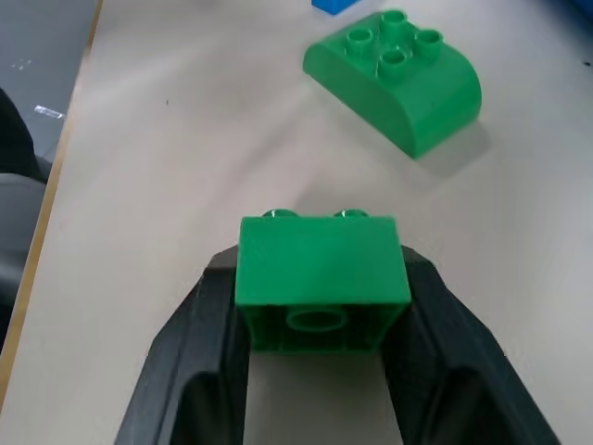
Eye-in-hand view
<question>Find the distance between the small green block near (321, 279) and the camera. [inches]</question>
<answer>2.5</answer>
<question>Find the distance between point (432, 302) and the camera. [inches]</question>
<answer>2.5</answer>
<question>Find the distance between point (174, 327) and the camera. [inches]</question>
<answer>2.5</answer>
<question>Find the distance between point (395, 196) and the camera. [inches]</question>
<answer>4.7</answer>
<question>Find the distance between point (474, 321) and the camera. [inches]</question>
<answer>2.5</answer>
